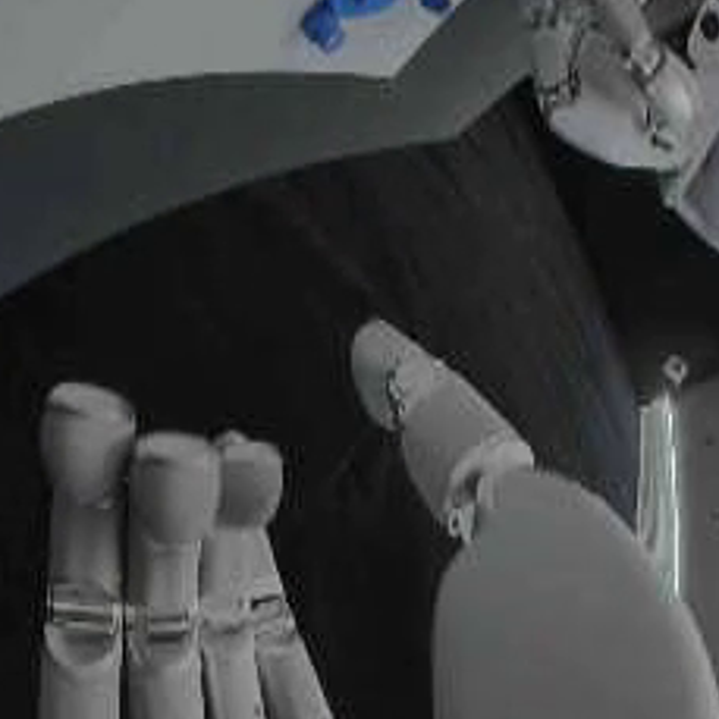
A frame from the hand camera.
[INFO] range to the spot at (271,114): 1.1ft
[INFO] the spot at (519,384) camera distance: 4.8ft
[INFO] the spot at (237,111) observed depth: 0.9ft
[INFO] distance the spot at (271,114) to the spot at (673,243): 9.3ft
[INFO] 3D distance between the spot at (444,306) and the spot at (519,384): 1.4ft
[INFO] sensor-to-spot at (547,387) distance: 5.3ft
[INFO] which farther the spot at (444,306) or the spot at (673,243): the spot at (673,243)
